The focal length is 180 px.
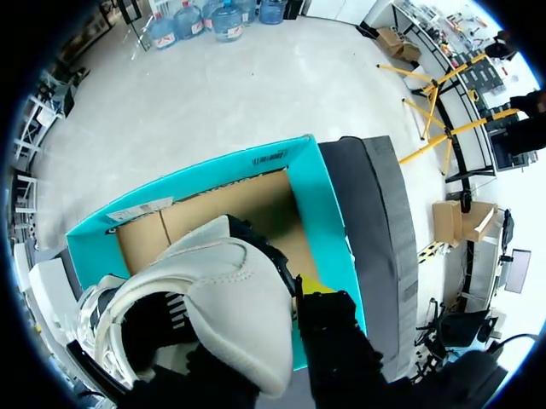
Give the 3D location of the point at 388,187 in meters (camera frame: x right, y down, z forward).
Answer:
(0.244, -0.052, 0.374)

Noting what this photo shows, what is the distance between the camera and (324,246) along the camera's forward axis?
9.96 inches

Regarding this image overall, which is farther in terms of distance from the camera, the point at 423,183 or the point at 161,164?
the point at 423,183

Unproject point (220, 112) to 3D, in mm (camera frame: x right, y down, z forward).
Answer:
(-443, -658, 1033)

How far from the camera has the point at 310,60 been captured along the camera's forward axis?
3.886ft

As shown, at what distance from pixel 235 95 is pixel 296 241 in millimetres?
1193

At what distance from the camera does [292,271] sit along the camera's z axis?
1.059ft

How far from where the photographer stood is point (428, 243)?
4.448ft

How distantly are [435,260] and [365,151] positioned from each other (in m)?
1.912

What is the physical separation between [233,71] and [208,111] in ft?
1.403

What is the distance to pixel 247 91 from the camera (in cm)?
107.1

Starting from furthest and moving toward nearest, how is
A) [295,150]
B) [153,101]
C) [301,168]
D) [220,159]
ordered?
[153,101] > [301,168] > [295,150] > [220,159]

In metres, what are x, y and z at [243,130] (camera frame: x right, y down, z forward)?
(-0.275, -0.515, 1.066)

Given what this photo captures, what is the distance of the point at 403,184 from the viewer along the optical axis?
1.261 ft

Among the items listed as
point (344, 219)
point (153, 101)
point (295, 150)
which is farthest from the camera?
point (153, 101)

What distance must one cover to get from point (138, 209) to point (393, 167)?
1.725 ft

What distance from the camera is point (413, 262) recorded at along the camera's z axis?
390 millimetres

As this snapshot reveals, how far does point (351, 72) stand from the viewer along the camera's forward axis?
4.110 ft

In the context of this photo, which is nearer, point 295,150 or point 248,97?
point 295,150

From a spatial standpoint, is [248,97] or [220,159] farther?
[248,97]

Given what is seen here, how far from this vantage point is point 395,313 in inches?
14.98

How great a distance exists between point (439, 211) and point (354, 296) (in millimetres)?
1772

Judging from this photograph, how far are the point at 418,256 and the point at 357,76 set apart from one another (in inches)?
71.77
